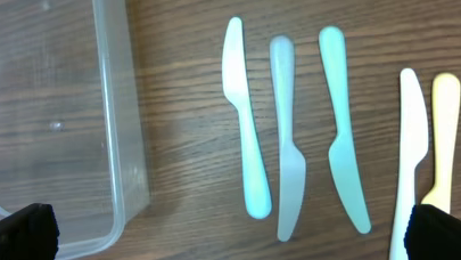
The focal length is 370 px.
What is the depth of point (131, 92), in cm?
32.4
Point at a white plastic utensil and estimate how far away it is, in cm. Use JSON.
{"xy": [293, 165], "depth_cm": 31.5}
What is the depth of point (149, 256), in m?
0.319
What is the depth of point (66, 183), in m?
0.337
